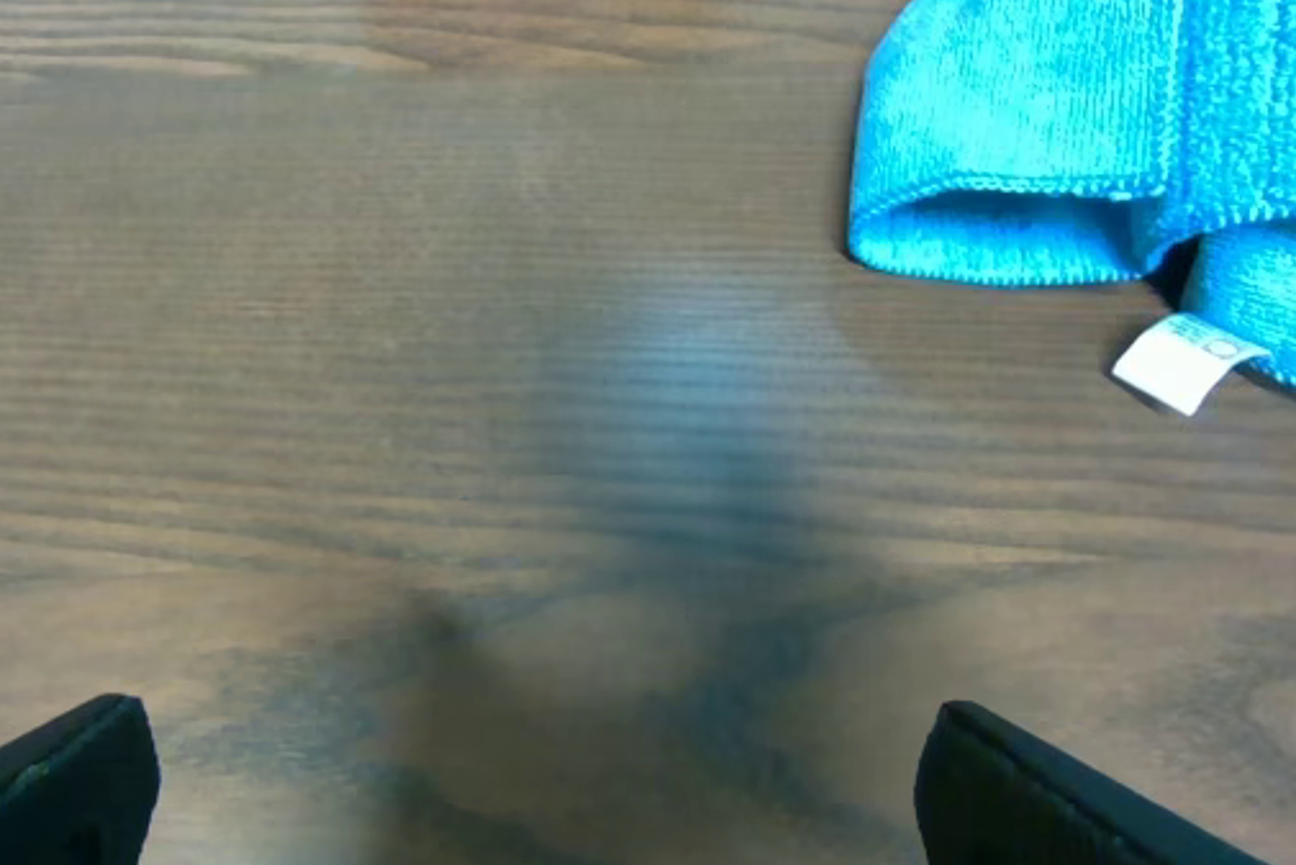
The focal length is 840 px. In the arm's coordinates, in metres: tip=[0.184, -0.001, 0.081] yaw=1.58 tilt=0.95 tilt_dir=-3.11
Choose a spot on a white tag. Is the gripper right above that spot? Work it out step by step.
White tag: pixel (1184, 352)
Going straight down, the gripper lands at: (527, 809)
Offset right in the image ≈ 0.171 m
Offset up in the image ≈ 0.110 m
Image right, in the arm's axes = (cos(yaw), sin(yaw)) = (cos(1.58), sin(1.58)) = (-0.009, 1.000)
Image up, in the arm's axes = (-sin(yaw), cos(yaw)) = (-1.000, -0.009)
Move = offset right · image right + offset up · image up = 0.171 · (-0.009, 1.000) + 0.110 · (-1.000, -0.009) = (-0.112, 0.170) m
New position = tip + move = (0.184, -0.001) + (-0.112, 0.170) = (0.072, 0.169) m
Length of the move = √((-0.112)² + 0.170²) = 0.204 m
Lined up (within 0.02 m)? 0.204 ≥ 0.02, so no
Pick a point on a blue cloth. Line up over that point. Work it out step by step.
Blue cloth: pixel (1099, 121)
Going straight down, the gripper lands at: (527, 809)
Offset right in the image ≈ 0.133 m
Offset up in the image ≈ 0.144 m
Image right, in the arm's axes = (cos(yaw), sin(yaw)) = (cos(1.58), sin(1.58)) = (-0.009, 1.000)
Image up, in the arm's axes = (-sin(yaw), cos(yaw)) = (-1.000, -0.009)
Move = offset right · image right + offset up · image up = 0.133 · (-0.009, 1.000) + 0.144 · (-1.000, -0.009) = (-0.145, 0.132) m
New position = tip + move = (0.184, -0.001) + (-0.145, 0.132) = (0.039, 0.131) m
Length of the move = √((-0.145)² + 0.132²) = 0.196 m
Lined up already (within 0.02 m)? 0.196 ≥ 0.02, so no
